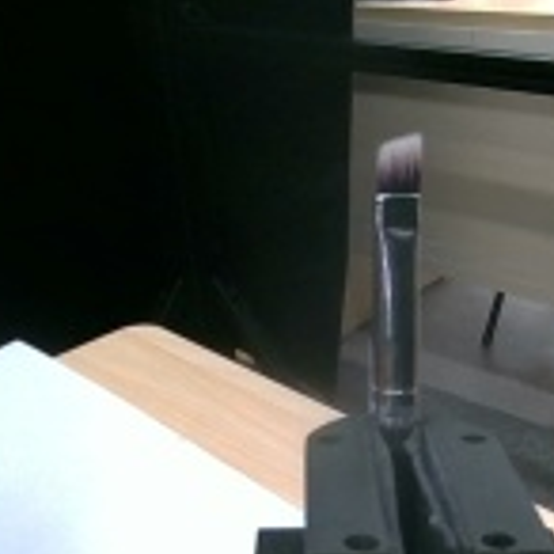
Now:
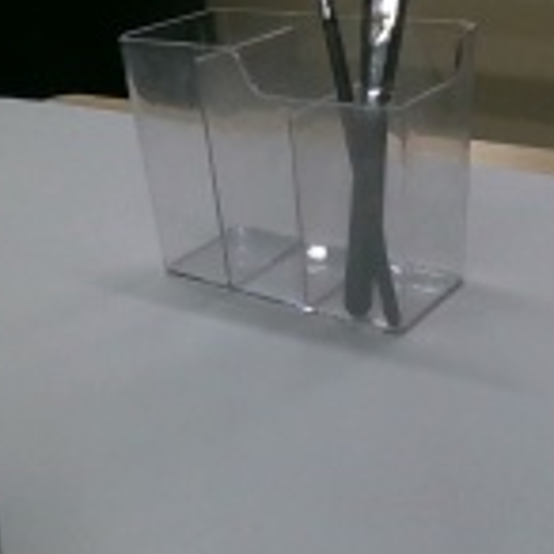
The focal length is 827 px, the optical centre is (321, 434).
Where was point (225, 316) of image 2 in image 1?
out of view
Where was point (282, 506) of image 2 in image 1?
out of view
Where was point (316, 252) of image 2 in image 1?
out of view
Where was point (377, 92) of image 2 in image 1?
out of view
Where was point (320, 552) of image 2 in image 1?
out of view
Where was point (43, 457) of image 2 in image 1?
out of view
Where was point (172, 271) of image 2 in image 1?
out of view
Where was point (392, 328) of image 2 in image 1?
out of view
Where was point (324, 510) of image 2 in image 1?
out of view
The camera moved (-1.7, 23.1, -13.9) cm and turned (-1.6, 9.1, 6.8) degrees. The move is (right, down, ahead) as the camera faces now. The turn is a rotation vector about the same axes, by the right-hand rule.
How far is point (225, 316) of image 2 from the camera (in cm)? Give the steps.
Same point in image 1: out of view, so can't triangulate
Depth ≈ 33.8 cm
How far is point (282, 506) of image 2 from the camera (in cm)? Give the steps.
Same point in image 1: out of view, so can't triangulate
Depth ≈ 24.2 cm
